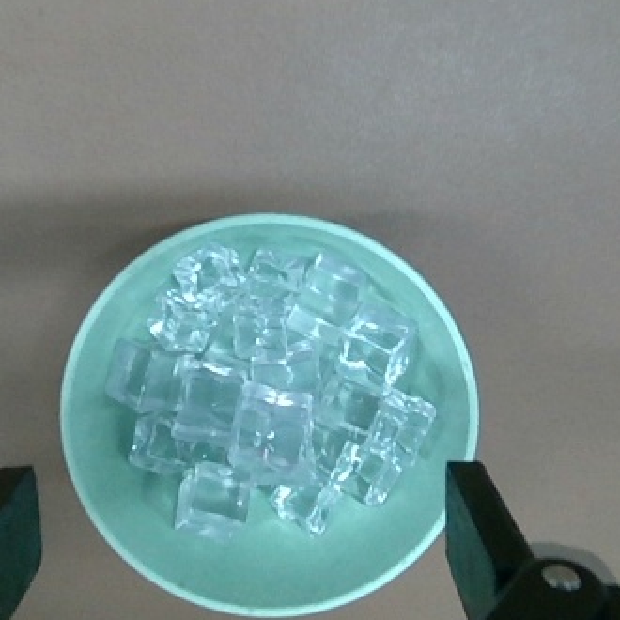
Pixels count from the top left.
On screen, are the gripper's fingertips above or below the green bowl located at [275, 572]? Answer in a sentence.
In the photo, the gripper's fingertips are above the green bowl located at [275, 572].
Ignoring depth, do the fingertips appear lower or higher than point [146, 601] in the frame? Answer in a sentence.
The fingertips are higher in the frame.
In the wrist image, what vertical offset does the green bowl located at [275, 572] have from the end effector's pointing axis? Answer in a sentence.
The green bowl is 77 millimeters down.
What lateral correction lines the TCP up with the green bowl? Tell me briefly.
Looks like 6 millimeters to the right.
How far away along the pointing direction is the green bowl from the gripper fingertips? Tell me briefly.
Estimated 85 millimeters.
